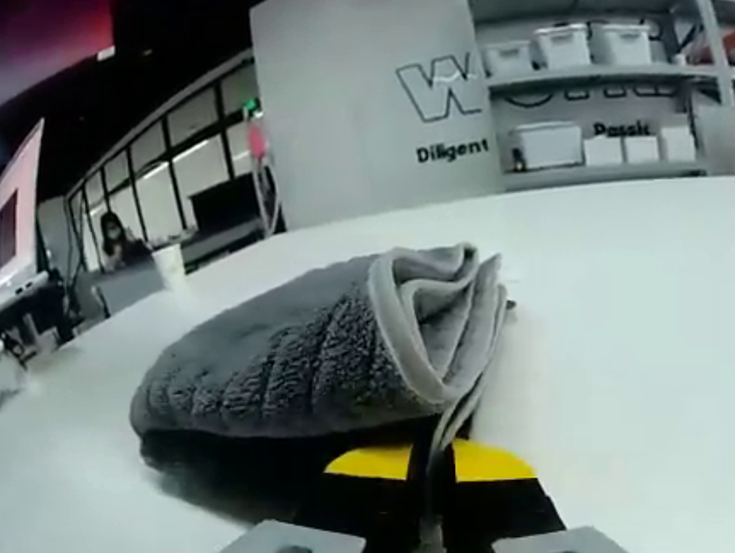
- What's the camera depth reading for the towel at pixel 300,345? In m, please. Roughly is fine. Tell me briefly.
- Estimated at 0.1 m.
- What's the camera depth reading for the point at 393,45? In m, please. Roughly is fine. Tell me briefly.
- Estimated at 2.3 m.
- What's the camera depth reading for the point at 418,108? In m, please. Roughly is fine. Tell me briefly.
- Estimated at 2.4 m.
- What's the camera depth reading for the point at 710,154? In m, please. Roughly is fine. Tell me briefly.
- Estimated at 0.8 m.
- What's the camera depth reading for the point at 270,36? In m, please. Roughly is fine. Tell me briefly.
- Estimated at 2.4 m.
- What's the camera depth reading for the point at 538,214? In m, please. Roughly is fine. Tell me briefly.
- Estimated at 0.5 m.
